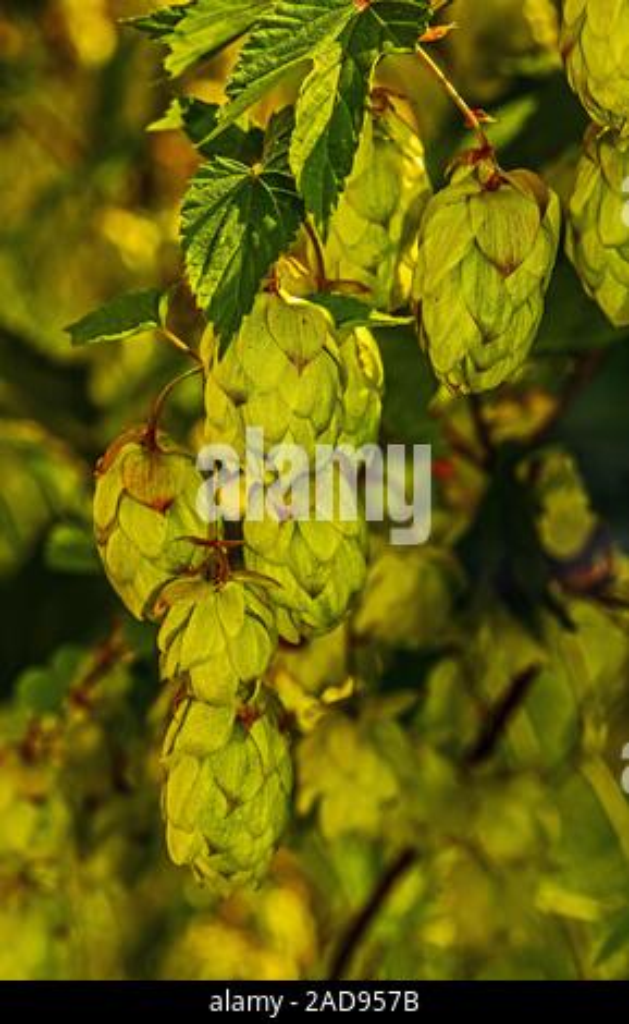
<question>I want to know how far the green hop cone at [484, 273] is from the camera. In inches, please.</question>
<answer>25.6</answer>
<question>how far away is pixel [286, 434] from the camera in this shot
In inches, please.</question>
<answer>25.2</answer>
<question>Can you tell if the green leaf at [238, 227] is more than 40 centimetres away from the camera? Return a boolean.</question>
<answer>True</answer>
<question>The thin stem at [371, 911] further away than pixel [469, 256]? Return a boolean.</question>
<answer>True</answer>
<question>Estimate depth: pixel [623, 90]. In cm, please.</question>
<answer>63.0</answer>
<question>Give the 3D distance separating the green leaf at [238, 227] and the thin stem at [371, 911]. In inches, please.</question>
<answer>14.2</answer>
